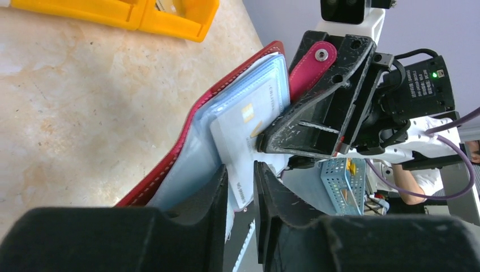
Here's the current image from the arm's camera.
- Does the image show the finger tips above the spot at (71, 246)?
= Yes
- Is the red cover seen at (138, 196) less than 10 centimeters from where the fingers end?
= Yes
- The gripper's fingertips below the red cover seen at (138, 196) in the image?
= No
